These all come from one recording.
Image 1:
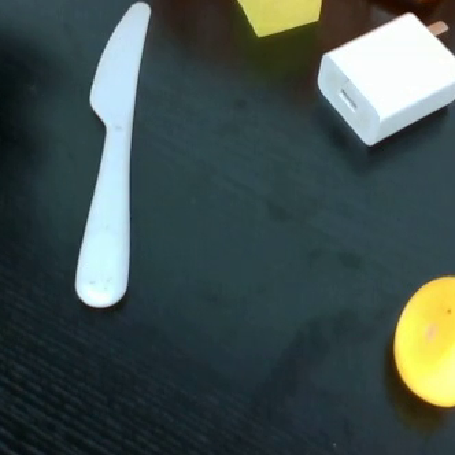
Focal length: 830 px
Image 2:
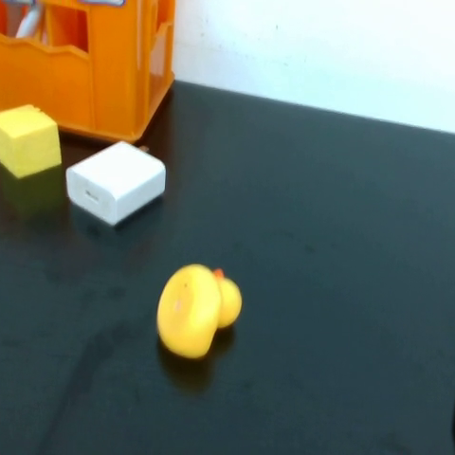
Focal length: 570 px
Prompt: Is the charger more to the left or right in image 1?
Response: right

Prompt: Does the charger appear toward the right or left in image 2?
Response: left

